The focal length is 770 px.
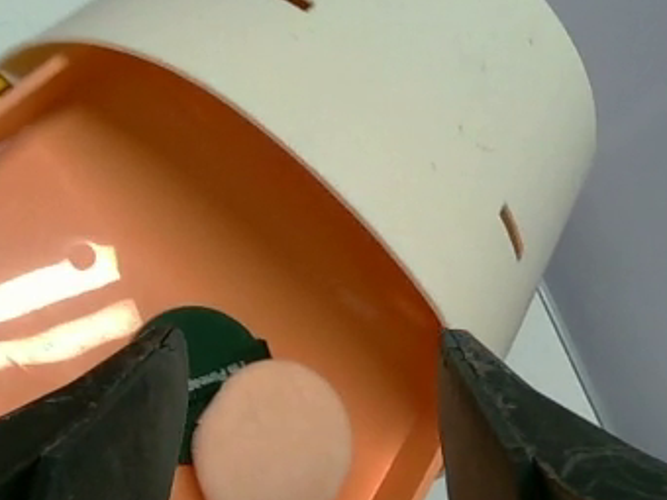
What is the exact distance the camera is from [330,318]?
0.919 feet

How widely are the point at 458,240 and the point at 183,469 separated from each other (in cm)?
11.4

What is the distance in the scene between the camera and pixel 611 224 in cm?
63.5

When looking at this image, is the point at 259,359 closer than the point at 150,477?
No

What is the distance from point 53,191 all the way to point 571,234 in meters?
0.51

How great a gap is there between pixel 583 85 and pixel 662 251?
32.1cm

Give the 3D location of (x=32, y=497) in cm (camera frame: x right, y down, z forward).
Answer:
(-3.1, 2.5, 7.8)

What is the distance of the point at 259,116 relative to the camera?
22.0 cm

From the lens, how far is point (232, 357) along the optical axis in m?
0.26

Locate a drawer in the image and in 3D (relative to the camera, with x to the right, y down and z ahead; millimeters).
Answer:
(165,202), at (-59, -17, 272)

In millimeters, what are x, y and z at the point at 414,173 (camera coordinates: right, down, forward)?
(25, -24, 242)

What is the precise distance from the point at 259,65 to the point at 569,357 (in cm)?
48.2

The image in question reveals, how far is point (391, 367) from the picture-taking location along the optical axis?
281mm

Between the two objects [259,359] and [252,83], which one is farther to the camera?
[259,359]

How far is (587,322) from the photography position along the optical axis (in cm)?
66.8

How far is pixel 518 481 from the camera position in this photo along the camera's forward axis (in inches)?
3.12

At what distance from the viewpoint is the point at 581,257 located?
2.179 feet

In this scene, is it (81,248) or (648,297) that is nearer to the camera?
(81,248)
